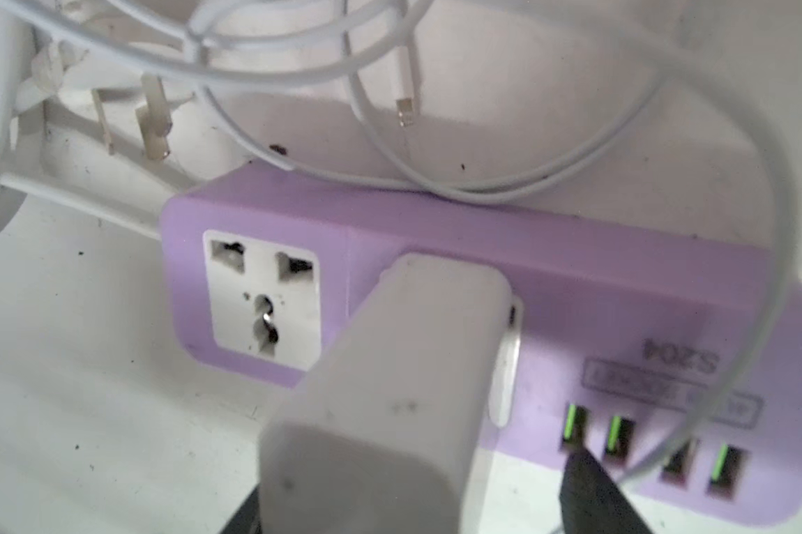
The straight-line distance between the gripper tips and the white plug near <388, 428> is 4.2 cm.
